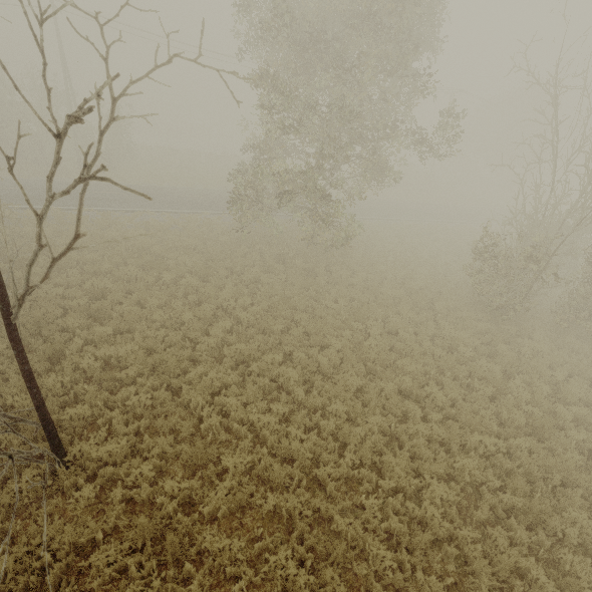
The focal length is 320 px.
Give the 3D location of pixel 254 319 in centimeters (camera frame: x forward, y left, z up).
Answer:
(1193, 153, -87)

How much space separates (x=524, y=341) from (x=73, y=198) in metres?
26.6

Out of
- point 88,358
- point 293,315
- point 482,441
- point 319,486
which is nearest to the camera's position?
point 319,486

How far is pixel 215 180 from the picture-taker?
3195 cm

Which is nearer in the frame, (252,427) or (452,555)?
(452,555)

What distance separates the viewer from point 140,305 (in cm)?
1245

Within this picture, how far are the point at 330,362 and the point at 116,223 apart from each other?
15324 mm

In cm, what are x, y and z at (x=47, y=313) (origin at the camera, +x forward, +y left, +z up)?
(1096, 831, -59)

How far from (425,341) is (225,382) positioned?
7694 mm

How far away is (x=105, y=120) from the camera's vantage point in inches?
1186

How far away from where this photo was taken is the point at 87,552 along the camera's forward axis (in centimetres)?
571

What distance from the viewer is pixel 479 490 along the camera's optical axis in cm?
752

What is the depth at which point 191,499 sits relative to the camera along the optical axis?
21.8ft

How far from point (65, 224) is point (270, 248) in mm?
11092

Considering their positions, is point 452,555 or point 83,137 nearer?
point 452,555

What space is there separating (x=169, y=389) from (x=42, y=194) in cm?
2000

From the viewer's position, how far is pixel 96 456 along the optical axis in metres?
6.89

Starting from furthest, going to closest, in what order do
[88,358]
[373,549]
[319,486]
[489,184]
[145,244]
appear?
[489,184], [145,244], [88,358], [319,486], [373,549]
